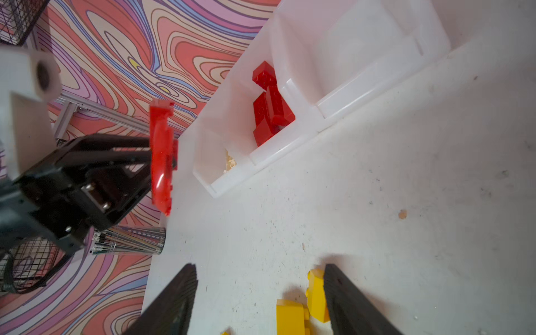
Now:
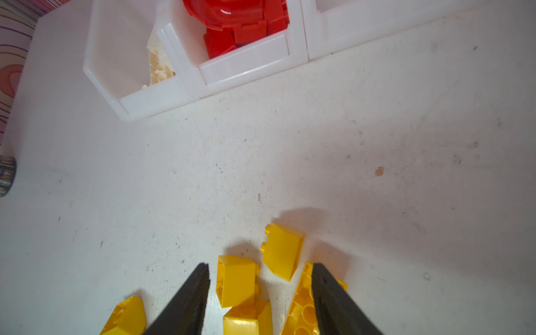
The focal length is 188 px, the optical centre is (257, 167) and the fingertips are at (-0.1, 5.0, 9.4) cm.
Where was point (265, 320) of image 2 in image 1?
out of view
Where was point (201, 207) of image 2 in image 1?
[263, 257]
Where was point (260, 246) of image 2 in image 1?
[305, 291]
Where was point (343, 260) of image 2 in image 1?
[382, 308]
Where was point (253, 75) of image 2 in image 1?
[287, 149]
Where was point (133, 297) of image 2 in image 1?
[225, 333]
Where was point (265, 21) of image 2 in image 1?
[284, 116]
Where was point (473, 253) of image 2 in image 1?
out of view
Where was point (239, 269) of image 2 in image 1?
[290, 310]
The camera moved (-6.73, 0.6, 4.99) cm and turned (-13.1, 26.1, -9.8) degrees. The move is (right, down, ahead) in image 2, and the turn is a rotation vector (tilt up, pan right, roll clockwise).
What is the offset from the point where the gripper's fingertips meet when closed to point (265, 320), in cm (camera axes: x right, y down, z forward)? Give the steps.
In image 1: out of view, so can't triangulate
Estimated depth ≈ 15.7 cm
Right of the camera ≈ 0.7 cm
Down from the camera ≈ 12.1 cm
From the fingertips = (right, down, depth) - fingertips = (0.7, 12.1, 15.7) - (-0.1, 5.0, 9.4) = (0.8, 7.1, 6.3) cm
Between the fingers? no
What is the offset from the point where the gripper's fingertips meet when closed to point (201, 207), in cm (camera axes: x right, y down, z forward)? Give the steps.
In image 1: (263, 257)
Lens distortion: small
With the camera's turn undone = (263, 257) rotated by (13.1, -26.1, 9.8) degrees = (163, 207)
Disparity in x = 163 - 201 = -38 px
Pixels from centre = 163 - 257 = -94 px
Depth = (focal length * move right - pixels from centre * move ahead) / disparity = (188 * (-6.73) - (-94) * 4.99) / (-38) = (-1265.24 - (-469.06)) / (-38) = -796.18 / (-38) = 21.0 cm
Right of the camera ≈ -6.3 cm
Down from the camera ≈ 4.2 cm
From the fingertips = (right, down, depth) - fingertips = (-6.3, 4.2, 21.0) - (-0.1, 5.0, 9.4) = (-6.2, -0.8, 11.6) cm
Between the fingers? no
